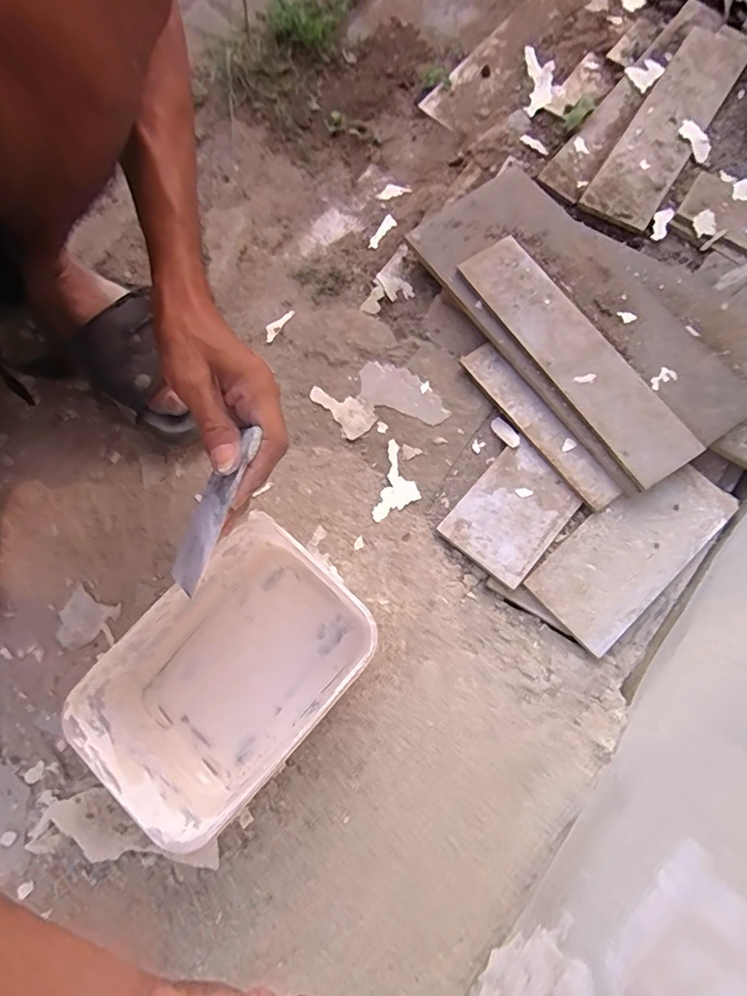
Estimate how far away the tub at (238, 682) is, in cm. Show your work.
Edges: (332, 573), (111, 794)
Real size ≈ 23.6 cm
Size in pixels = sqrt((332 - 111)^2 + (794 - 573)^2) = 313 px
Focal length ≈ 510 px
Depth = focal length * real size / size in pixels = 510 * 23.6 / 313 = 38.5 cm
